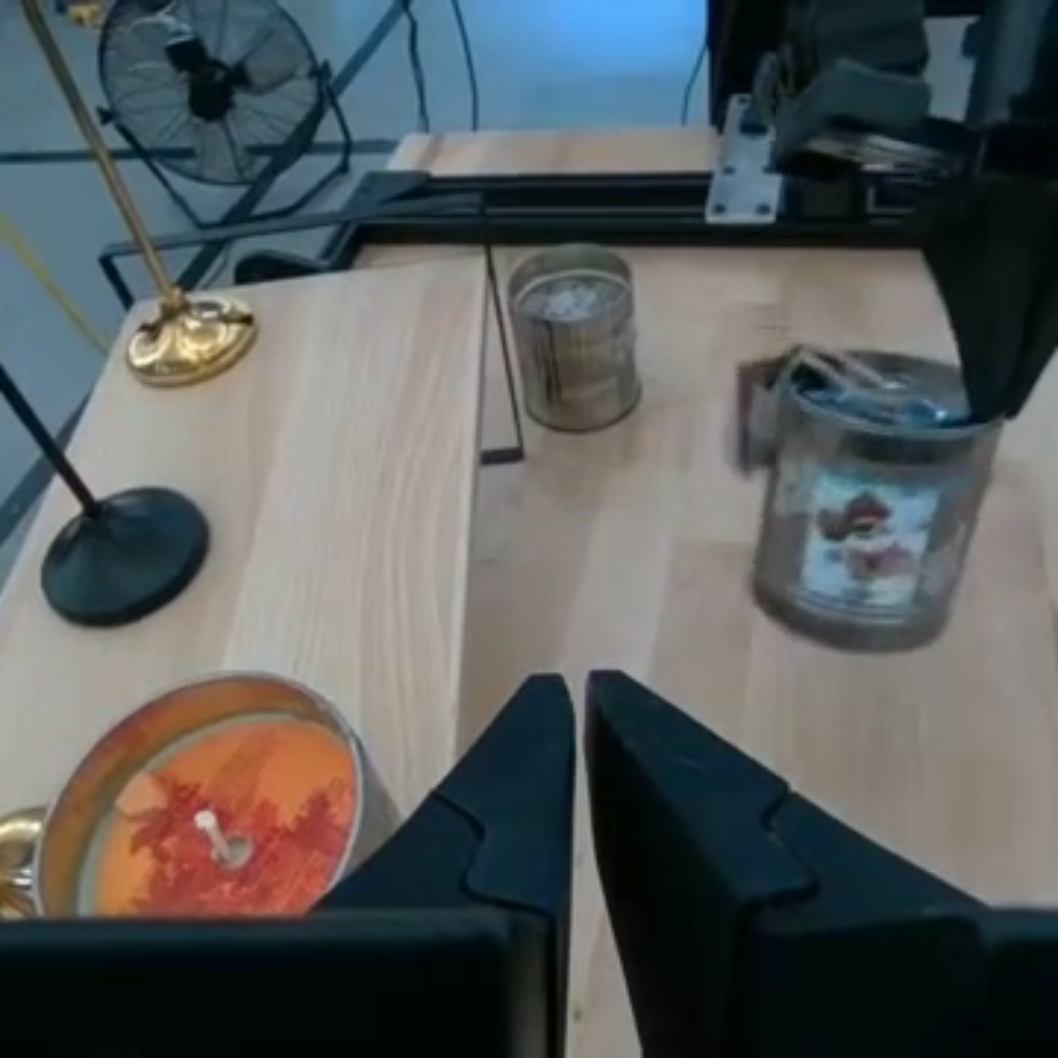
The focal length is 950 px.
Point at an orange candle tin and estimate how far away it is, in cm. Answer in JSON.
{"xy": [218, 812], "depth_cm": 21.7}
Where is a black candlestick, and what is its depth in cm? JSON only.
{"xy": [127, 553], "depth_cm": 37.3}
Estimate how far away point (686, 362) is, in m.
0.638
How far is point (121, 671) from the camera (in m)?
0.350
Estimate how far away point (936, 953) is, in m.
0.038
